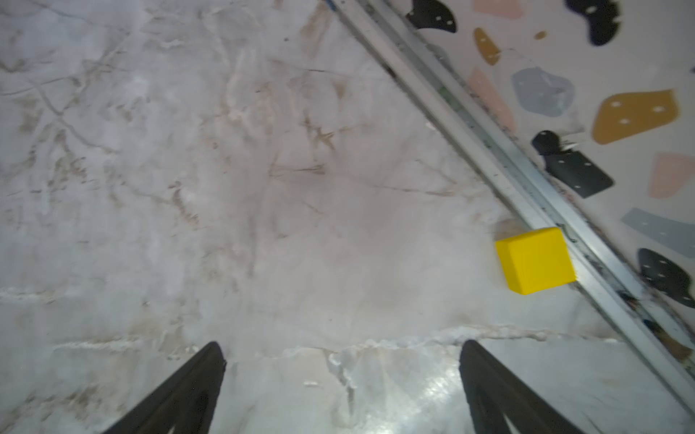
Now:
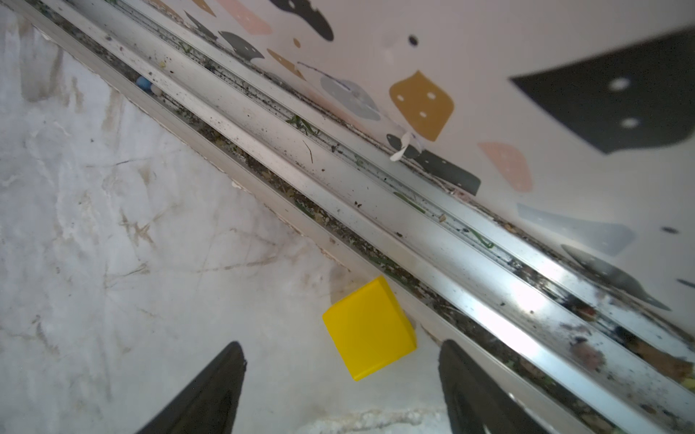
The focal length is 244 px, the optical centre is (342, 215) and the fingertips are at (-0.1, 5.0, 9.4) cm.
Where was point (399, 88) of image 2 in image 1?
[626, 97]
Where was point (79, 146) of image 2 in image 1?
[269, 39]
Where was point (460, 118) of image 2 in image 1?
[667, 131]
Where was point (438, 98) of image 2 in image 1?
[664, 112]
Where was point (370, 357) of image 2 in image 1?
[541, 279]
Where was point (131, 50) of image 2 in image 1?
out of view
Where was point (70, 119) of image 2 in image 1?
[264, 11]
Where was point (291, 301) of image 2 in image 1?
[460, 231]
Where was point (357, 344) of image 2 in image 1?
[533, 268]
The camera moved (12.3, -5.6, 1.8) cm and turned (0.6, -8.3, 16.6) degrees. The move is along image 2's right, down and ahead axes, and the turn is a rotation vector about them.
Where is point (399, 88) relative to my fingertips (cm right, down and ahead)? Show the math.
Same point in image 1: (626, 97)
Lens distortion: small
Corrected for the turn = (626, 97) rotated by (-0.6, 8.3, -16.6) degrees = (664, -19)
Shift in x = 664 − 399 = 265 px
Pixels from centre = 664 − 342 = 322 px
Depth = (focal length × move right − pixels from centre × move ahead) ÷ shift = (244 × 12.3 − 322 × 1.8) ÷ 265 = (3001.2 − 579.6) ÷ 265 = 2421.6 ÷ 265 = 9.1 cm
Right of the camera ≈ 2.2 cm
Down from the camera ≈ -4.4 cm
Offset = (right, down, depth) − fingertips = (2.2, -4.4, 9.1) − (-0.1, 5.0, 9.4) = (2.3, -9.4, -0.3) cm
Between the fingers? no
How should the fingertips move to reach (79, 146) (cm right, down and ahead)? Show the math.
Same point in image 1: (269, 39)
Lens distortion: small
Corrected for the turn = (269, 39) rotated by (-0.6, 8.3, -16.6) degrees = (262, 72)
Shift in x = 262 − 79 = 183 px
Pixels from centre = 262 − 342 = -80 px
Depth = (focal length × move right − pixels from centre × move ahead) ÷ shift = (244 × 12.3 − (-80) × 1.8) ÷ 183 = (3001.2 − (-144)) ÷ 183 = 3145.2 ÷ 183 = 17.2 cm
Right of the camera ≈ -18.6 cm
Down from the camera ≈ -4.6 cm
Offset = (right, down, depth) − fingertips = (-18.6, -4.6, 17.2) − (-0.1, 5.0, 9.4) = (-18.5, -9.6, 7.8) cm
Between the fingers? no
